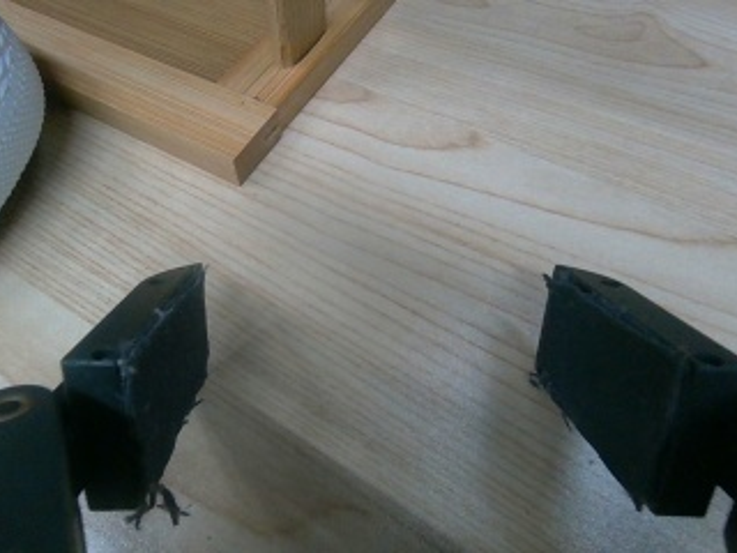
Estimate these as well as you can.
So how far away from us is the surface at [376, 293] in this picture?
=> about 0.114 metres
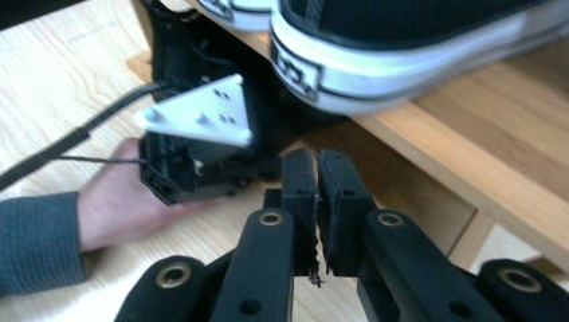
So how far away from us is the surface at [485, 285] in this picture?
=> about 0.055 metres
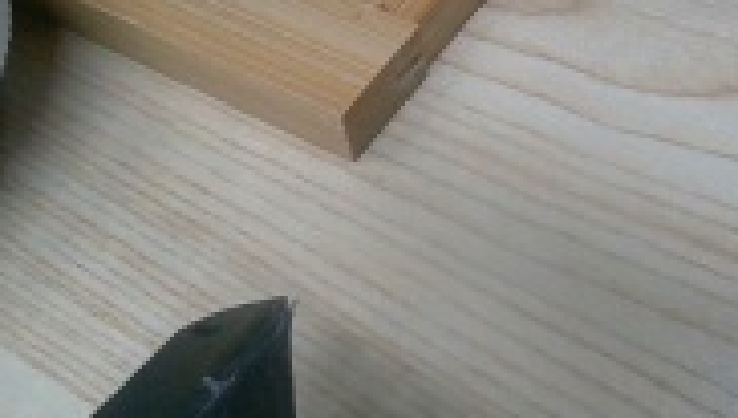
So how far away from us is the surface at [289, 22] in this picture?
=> about 0.138 metres
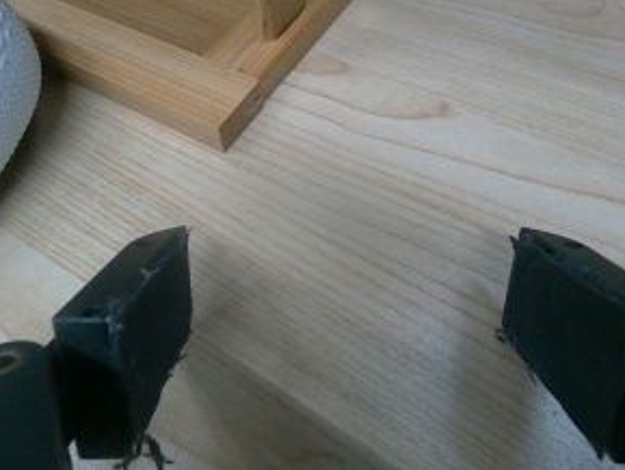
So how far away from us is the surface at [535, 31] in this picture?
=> about 0.152 metres
